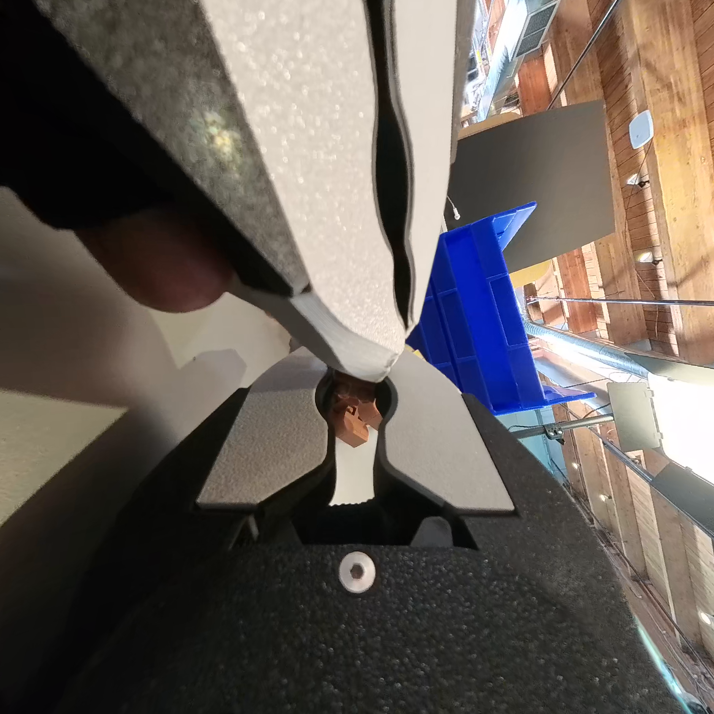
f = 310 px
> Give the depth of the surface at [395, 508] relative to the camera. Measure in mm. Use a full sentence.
The range from the camera to the surface at [395, 508] is 73 millimeters.
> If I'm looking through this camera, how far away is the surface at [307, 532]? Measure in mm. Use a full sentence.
Measured from the camera, the surface at [307, 532] is 113 millimeters away.
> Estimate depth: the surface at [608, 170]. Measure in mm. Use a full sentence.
The distance between the camera and the surface at [608, 170] comes out to 704 millimeters.
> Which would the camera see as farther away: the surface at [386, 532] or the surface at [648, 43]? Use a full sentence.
Of the surface at [386, 532] and the surface at [648, 43], the more remote from the camera is the surface at [648, 43].
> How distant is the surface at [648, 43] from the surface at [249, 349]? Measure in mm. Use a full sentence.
The straight-line distance between the surface at [249, 349] and the surface at [648, 43] is 4270 millimeters.
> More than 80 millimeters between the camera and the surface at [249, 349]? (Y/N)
Y
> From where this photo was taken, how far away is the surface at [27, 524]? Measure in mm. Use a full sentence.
From where the picture was taken, the surface at [27, 524] is about 67 millimeters away.
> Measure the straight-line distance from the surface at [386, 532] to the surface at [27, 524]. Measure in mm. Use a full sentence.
The surface at [386, 532] and the surface at [27, 524] are 91 millimeters apart.
